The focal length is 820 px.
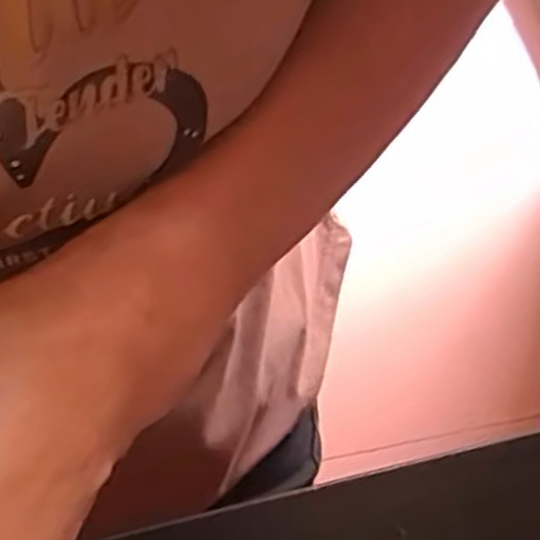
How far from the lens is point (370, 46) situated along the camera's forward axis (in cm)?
27.1

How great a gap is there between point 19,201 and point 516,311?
101.9 cm

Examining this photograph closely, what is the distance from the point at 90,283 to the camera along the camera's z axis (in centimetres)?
19.6

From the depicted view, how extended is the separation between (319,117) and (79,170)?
81 millimetres

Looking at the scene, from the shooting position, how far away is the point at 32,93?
18.7 cm

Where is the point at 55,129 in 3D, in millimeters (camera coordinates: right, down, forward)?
(-51, -32, 195)

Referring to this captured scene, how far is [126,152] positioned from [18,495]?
0.300 ft

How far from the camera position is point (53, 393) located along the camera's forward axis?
0.181 metres

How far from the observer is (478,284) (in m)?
1.213

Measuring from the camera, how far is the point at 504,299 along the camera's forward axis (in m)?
1.172

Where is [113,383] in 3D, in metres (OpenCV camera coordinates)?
(-0.038, 0.028, 0.195)

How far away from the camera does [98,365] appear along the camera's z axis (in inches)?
7.54

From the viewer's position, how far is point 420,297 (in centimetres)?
125.6

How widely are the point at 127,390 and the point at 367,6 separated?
5.70 inches

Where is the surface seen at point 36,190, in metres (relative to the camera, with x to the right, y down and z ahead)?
(-0.059, -0.020, 0.208)

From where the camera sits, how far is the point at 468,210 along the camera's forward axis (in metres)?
1.286
